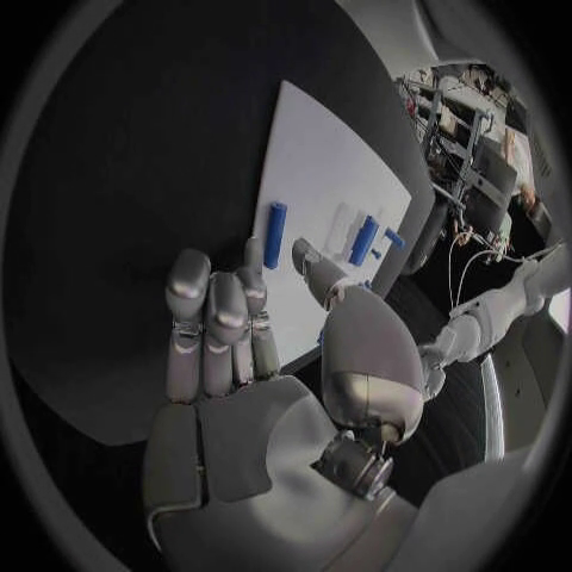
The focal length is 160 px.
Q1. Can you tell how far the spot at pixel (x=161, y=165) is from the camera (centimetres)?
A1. 7.5 centimeters.

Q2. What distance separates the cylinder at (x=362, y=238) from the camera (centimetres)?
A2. 20.2 centimeters.

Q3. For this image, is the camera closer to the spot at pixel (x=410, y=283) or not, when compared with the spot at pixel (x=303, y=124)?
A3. No.

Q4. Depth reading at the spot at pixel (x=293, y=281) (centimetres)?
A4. 20.8 centimeters.

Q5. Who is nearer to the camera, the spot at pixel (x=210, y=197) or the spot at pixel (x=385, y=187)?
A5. The spot at pixel (x=210, y=197).

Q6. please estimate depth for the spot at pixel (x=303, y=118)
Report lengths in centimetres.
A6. 10.2 centimeters.

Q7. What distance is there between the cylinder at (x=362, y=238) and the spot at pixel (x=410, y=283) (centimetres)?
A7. 283.8 centimeters.

